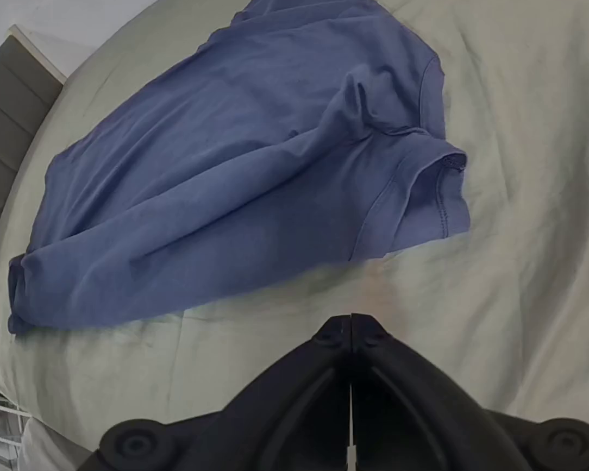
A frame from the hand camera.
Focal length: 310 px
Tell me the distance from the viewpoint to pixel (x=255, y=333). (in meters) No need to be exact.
0.20 meters
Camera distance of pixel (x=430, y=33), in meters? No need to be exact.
0.22 meters
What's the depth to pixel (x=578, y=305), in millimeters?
114 millimeters
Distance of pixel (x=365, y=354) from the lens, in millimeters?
81 millimeters
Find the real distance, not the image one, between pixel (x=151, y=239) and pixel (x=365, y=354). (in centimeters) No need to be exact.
22 centimeters
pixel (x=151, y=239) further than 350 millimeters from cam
no
